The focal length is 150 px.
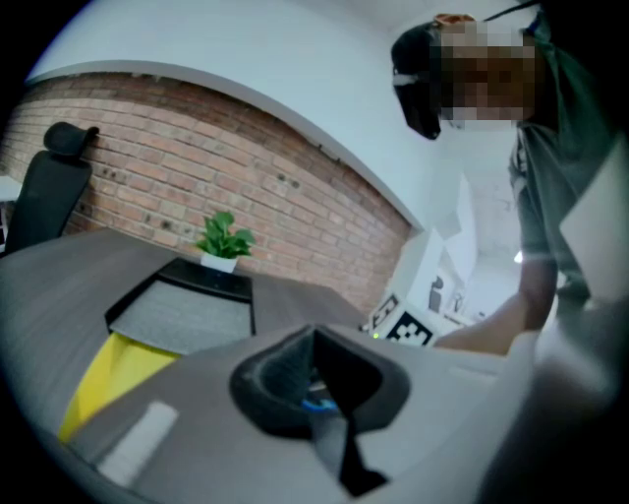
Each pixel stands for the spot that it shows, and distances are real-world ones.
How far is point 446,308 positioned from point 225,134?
363.9cm

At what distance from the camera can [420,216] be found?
96.1 cm

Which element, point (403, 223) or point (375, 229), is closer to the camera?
point (375, 229)

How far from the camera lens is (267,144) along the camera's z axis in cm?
52.4

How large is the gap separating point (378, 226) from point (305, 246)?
0.55 m

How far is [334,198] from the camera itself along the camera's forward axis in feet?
2.44

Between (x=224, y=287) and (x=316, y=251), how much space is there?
0.54 metres

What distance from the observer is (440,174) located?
983mm

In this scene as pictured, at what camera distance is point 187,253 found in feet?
1.57

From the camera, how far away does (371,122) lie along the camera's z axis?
577 mm

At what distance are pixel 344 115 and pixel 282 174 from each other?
382mm

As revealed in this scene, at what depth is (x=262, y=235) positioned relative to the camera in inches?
24.28

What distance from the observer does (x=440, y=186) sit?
975 mm

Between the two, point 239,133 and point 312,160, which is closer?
point 239,133

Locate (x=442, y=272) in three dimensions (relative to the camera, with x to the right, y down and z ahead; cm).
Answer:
(198.5, 31.9, 191.6)

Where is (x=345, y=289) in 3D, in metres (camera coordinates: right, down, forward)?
(0.193, 0.250, 0.954)
